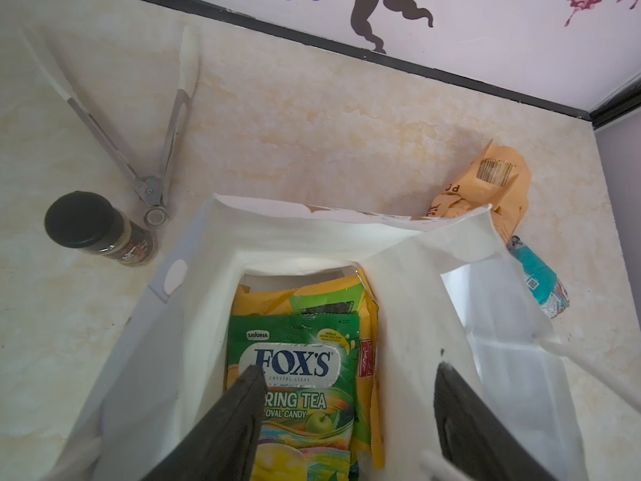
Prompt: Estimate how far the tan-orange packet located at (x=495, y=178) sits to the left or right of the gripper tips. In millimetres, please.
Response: Right 218 millimetres.

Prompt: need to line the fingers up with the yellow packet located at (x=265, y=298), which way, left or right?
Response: Left.

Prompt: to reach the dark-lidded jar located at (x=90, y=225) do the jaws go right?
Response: No.

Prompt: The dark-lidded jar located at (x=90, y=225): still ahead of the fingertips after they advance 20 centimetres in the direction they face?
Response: No.

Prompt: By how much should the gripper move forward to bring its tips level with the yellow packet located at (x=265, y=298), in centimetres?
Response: 16.4 centimetres.

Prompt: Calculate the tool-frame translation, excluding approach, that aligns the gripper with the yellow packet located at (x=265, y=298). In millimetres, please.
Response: Left 83 millimetres and down 101 millimetres.

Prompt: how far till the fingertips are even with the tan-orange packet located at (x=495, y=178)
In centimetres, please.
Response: 31.0 centimetres.

